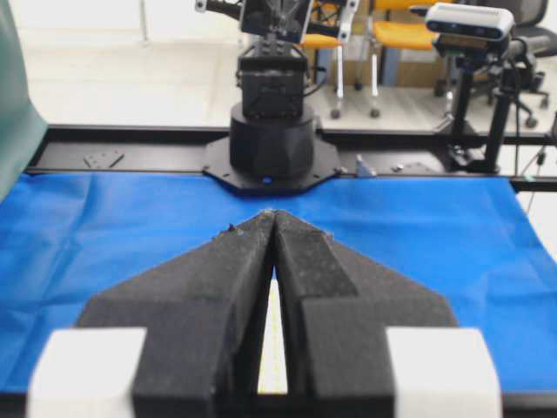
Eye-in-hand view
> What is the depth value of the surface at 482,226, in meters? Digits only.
0.677
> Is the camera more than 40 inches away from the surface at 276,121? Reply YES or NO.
NO
